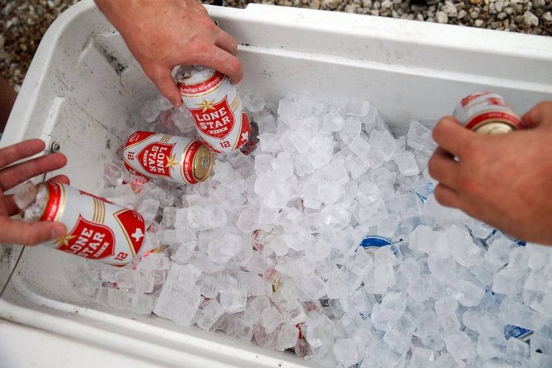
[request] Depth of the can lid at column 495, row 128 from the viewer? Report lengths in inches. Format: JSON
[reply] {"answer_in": 26}
